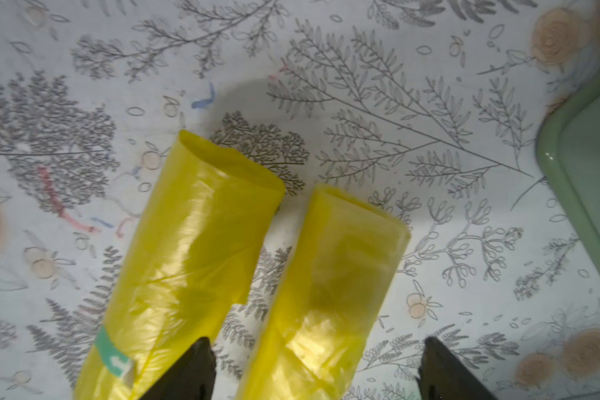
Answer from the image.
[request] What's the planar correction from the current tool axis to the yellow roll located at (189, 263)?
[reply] 4.9 centimeters left, 2.1 centimeters up
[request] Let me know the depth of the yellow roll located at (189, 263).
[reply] 10.2 centimeters
